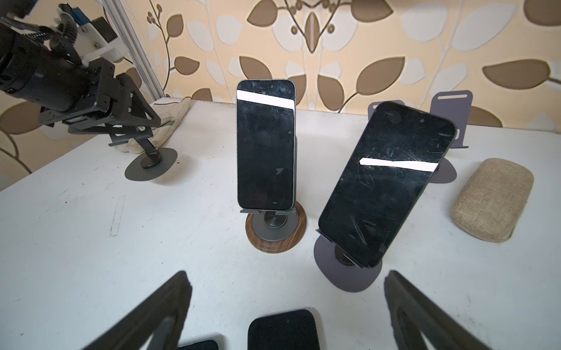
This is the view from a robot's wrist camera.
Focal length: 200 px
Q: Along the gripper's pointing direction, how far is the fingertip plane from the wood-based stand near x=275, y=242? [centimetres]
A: Estimated 14.3 cm.
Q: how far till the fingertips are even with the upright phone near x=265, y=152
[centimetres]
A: Estimated 15.6 cm.
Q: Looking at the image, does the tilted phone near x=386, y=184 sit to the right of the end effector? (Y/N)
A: Y
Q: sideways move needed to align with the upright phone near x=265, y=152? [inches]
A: That's 1.0 in left.
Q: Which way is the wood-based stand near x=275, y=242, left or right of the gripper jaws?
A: Going by the photo, left.
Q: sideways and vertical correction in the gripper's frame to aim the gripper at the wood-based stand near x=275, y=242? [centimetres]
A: Move the gripper 1.5 cm left and 11.8 cm down.
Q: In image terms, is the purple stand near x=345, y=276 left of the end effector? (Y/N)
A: N
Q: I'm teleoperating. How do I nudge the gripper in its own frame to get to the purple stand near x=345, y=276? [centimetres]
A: Measured from the fingertips in the gripper frame, the purple stand near x=345, y=276 lies 7.4 cm right, 12.9 cm down and 10.2 cm forward.
